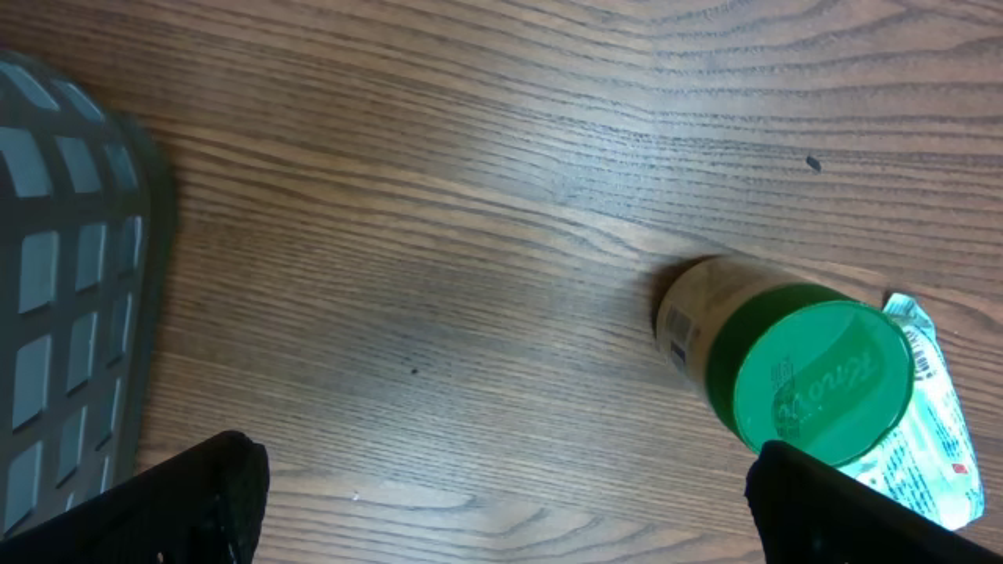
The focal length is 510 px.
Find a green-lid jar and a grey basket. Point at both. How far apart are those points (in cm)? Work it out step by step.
Green-lid jar: at (792, 354), depth ≈ 17.5 cm
Grey basket: at (82, 169), depth ≈ 15.7 cm
Gap in the image plane ≈ 23.9 cm
Depth gap = 17.5 - 15.7 = 1.8 cm
Straight-line distance = √(gap in the image plane² + depth gap²) = √(23.9² + 1.8²) = 24.0 cm
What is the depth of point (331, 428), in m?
0.263
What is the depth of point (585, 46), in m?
0.227
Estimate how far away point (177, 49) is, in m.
0.220
